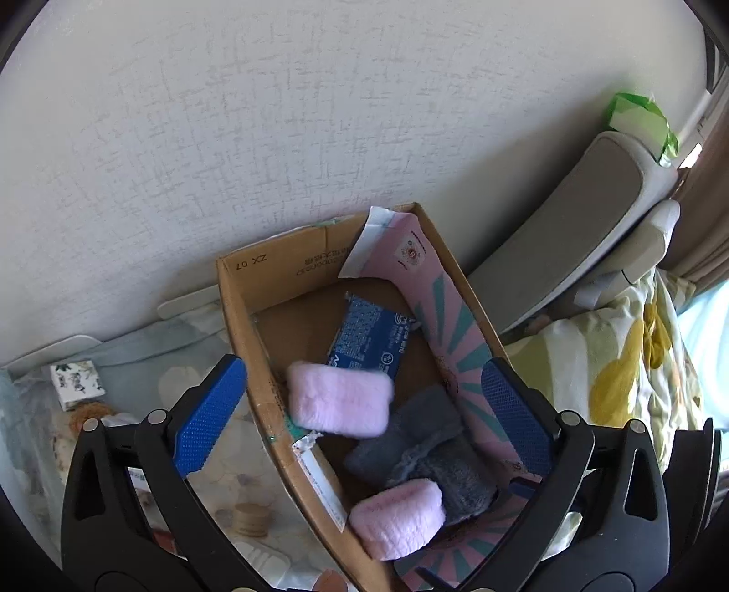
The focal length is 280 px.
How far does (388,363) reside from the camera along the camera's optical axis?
0.250 metres

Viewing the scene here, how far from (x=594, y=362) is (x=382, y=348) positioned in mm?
389

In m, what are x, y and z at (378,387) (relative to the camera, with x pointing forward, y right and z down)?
(0.210, 0.011, 0.082)

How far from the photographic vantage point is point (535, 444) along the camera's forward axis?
0.062 m

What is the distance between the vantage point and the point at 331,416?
191 millimetres

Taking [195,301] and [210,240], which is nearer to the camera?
[210,240]

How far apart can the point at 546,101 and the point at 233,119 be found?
294 millimetres

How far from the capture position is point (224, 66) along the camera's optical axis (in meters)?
0.093

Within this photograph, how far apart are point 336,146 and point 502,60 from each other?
0.150m

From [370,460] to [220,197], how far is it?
0.231 metres

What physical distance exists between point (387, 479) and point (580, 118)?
479 mm

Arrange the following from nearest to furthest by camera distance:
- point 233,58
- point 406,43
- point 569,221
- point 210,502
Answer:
point 233,58
point 406,43
point 210,502
point 569,221

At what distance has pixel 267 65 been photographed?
0.104 m

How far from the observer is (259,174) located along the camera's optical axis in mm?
166

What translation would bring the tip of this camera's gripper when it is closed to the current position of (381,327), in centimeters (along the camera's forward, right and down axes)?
(13.2, 1.7, 0.7)

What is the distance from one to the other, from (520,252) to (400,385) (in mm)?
340

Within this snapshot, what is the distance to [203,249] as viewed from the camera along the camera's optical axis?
0.647 feet

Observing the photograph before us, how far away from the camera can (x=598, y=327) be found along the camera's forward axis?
1.194 ft

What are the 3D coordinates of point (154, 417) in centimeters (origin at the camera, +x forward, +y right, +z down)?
(6.0, -6.3, 4.1)

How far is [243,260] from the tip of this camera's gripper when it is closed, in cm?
12.7

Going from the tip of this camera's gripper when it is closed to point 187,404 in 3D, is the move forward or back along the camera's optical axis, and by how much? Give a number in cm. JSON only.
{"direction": "back", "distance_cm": 6.1}

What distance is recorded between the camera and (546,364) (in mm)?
372

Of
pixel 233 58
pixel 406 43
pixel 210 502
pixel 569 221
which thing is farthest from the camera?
pixel 569 221

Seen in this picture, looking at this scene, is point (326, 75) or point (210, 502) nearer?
point (326, 75)

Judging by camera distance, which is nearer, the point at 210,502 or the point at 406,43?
the point at 406,43

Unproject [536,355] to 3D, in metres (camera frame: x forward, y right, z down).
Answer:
(0.391, 0.284, 0.120)

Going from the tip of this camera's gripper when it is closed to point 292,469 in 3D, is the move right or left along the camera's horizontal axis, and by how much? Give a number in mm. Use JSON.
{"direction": "left", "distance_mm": 42}
